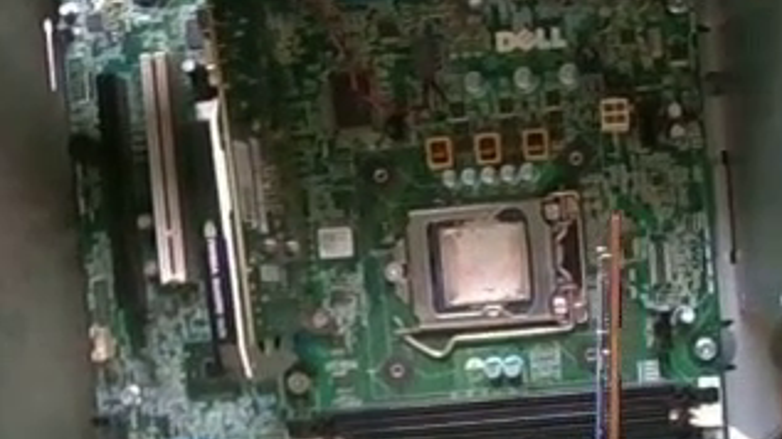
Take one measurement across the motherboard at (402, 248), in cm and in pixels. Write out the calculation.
Real size ≈ 24.1 cm
Edges: (88, 266), (711, 231)
Apparent size = √((711 − 88)² + (266 − 231)²) = 624 px
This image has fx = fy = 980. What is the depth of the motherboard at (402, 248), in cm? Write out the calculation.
Depth = focal length × real size ÷ apparent size = 980 × 24.1 ÷ 624 = 37.8 cm
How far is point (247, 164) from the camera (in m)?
0.319
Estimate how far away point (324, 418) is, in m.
0.372
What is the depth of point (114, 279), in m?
0.377
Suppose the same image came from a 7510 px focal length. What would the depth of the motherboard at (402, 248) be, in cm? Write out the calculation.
Depth = focal length × real size ÷ apparent size = 7510 × 24.1 ÷ 624 = 290.0 cm
